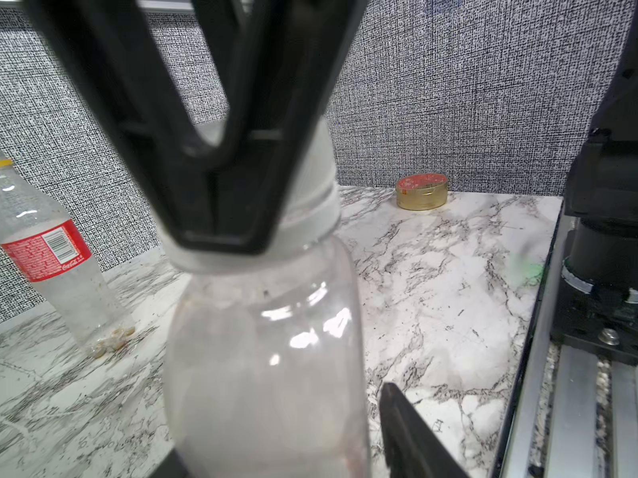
(1) What's the distance from my viewpoint to pixel (x=83, y=418) (centimeters)? A rough figure will do.
Solution: 26 cm
(2) Camera-to-pixel (x=373, y=173) range (centimeters)? A rough figure will do.
Solution: 76 cm
(3) Depth comparison between pixel (x=42, y=334) and pixel (x=402, y=328): which is farther?
Solution: pixel (x=42, y=334)
(4) Pixel (x=22, y=336) closer than 95 cm to the lens?
Solution: yes
(5) Could you estimate how far pixel (x=41, y=211) is from the camera (centimeters)? A rough figure will do.
Solution: 27 cm
(6) Using depth, how far is pixel (x=41, y=211) from pixel (x=22, y=336) (centimeters)? A rough figure will do.
Solution: 26 cm
(7) How much is the distance from pixel (x=42, y=334) to pixel (x=373, y=173) (centimeters)? A rough figure will do.
Solution: 75 cm
